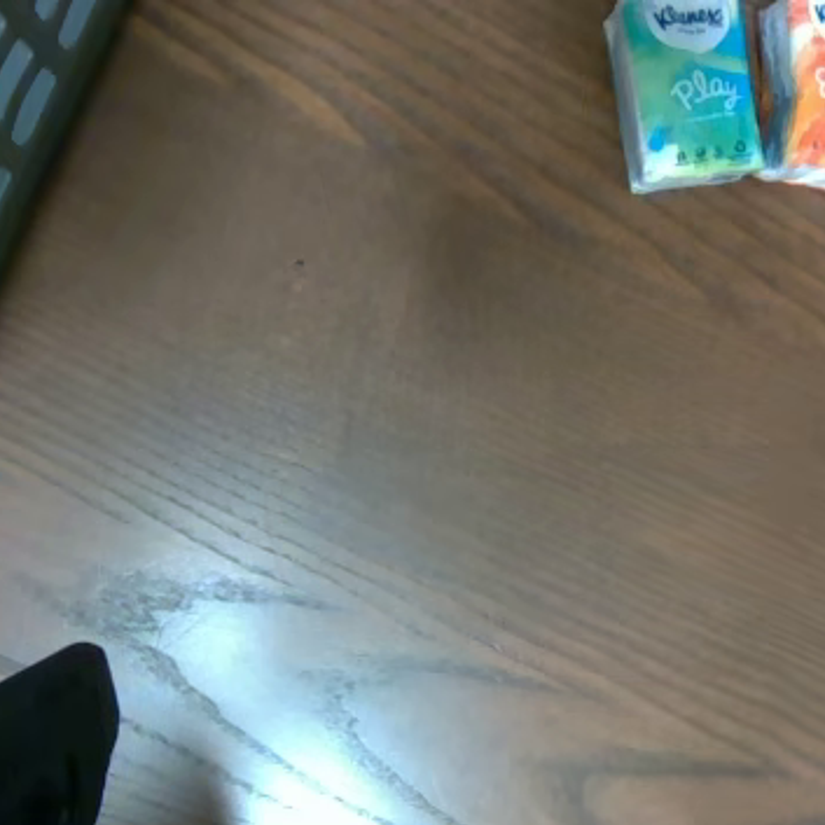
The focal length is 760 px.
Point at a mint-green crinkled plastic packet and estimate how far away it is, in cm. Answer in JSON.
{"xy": [685, 101], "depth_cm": 29.9}
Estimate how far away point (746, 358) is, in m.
0.34
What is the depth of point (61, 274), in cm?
30.4
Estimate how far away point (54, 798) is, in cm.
8.3
